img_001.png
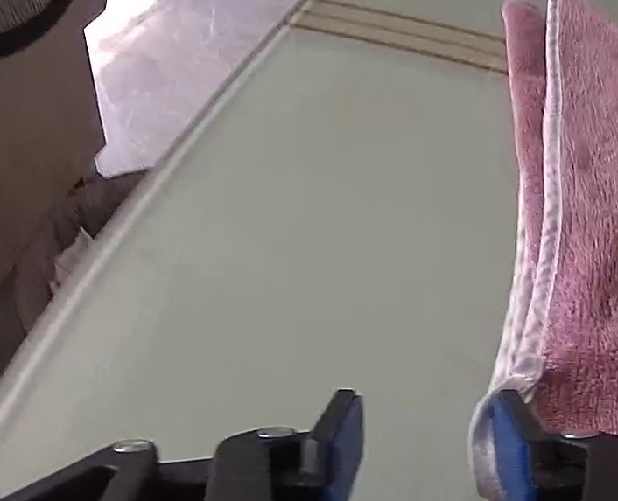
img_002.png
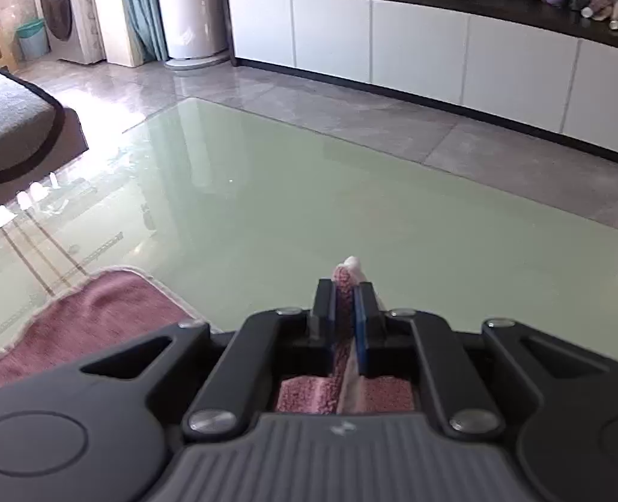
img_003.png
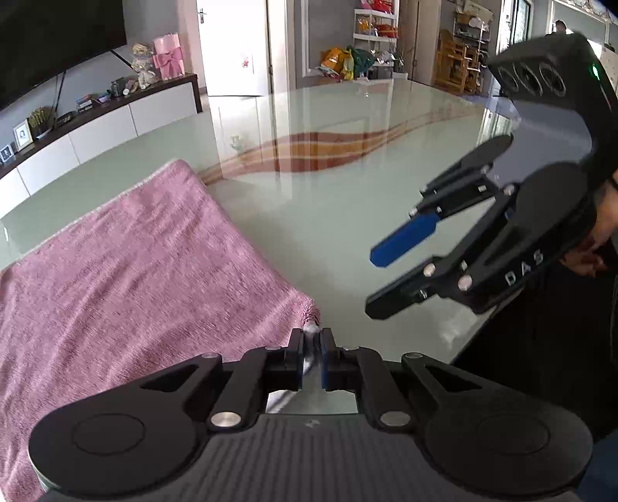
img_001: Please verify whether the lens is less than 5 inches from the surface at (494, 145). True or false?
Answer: false
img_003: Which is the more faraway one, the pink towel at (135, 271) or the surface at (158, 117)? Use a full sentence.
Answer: For the pink towel at (135, 271) versus the surface at (158, 117), the deeper object is the surface at (158, 117).
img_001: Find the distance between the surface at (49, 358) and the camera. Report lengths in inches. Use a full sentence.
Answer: The estimated depth of the surface at (49, 358) from the camera is 9.2 inches.
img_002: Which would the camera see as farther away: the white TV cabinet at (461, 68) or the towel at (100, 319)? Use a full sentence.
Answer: Between the white TV cabinet at (461, 68) and the towel at (100, 319), the object deeper in the scene is the white TV cabinet.
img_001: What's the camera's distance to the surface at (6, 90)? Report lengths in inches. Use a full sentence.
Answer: The surface at (6, 90) lies at roughly 25.9 inches from the camera.
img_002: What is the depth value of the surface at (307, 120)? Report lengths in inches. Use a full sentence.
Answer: Looking through the camera, the surface at (307, 120) is about 61.3 inches away.
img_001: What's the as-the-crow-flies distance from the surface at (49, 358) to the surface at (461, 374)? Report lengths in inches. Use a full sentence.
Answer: As the crow flies, the surface at (49, 358) to the surface at (461, 374) is 6.1 inches.
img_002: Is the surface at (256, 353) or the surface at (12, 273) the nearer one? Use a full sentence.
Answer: For the surface at (256, 353) versus the surface at (12, 273), closer to the camera is the surface at (256, 353).
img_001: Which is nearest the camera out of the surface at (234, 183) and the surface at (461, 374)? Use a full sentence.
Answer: Comparing how far the surface at (234, 183) and the surface at (461, 374) are from the camera, the nearer is the surface at (461, 374).
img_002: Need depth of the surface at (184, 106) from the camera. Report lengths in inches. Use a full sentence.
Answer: The camera's distance to the surface at (184, 106) comes out to 24.8 inches.
